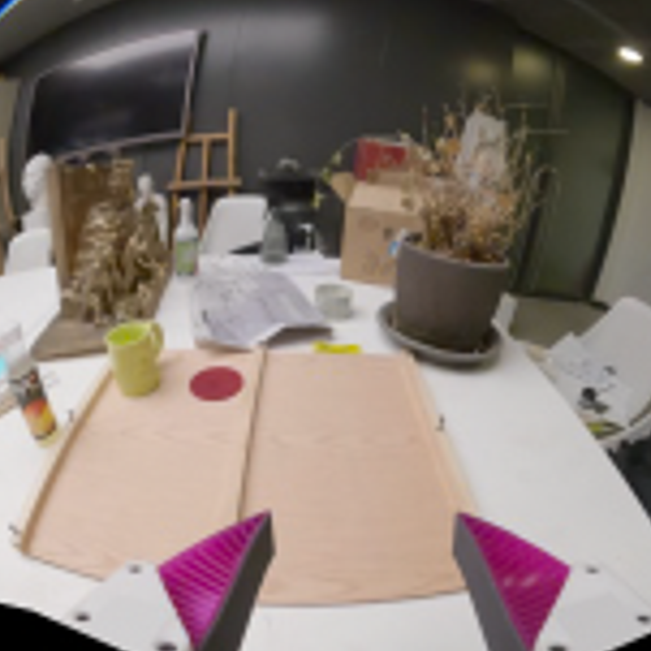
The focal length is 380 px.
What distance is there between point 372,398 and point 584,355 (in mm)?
1160

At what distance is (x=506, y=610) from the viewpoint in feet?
0.221

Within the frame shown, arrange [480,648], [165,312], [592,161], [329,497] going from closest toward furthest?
[480,648] < [329,497] < [165,312] < [592,161]

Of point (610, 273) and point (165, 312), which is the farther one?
point (610, 273)

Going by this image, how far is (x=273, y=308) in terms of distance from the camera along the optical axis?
2.727 ft

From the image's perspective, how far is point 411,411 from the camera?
1.832ft

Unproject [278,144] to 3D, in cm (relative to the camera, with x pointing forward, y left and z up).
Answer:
(234.3, 34.7, 124.0)

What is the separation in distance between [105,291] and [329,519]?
0.633m

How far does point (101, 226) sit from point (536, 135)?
3.236 metres

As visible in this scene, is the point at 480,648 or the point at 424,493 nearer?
the point at 480,648

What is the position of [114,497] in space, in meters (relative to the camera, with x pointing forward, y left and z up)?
(0.369, 0.266, -0.195)

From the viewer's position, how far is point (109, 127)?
6.645ft

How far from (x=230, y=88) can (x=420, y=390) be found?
245.8 cm

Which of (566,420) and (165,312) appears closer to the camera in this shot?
(566,420)

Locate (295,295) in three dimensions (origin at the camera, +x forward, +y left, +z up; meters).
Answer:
(0.896, 0.073, 0.073)

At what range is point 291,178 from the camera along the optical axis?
6.736 feet

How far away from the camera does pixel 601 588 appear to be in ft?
0.202

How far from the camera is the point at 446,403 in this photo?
0.584 meters

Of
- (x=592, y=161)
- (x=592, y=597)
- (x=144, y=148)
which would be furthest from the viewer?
(x=592, y=161)

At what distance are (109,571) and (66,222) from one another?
2.329ft

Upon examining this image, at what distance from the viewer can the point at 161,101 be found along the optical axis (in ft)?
6.636

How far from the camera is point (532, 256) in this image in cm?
312.7

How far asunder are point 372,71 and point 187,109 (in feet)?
4.148
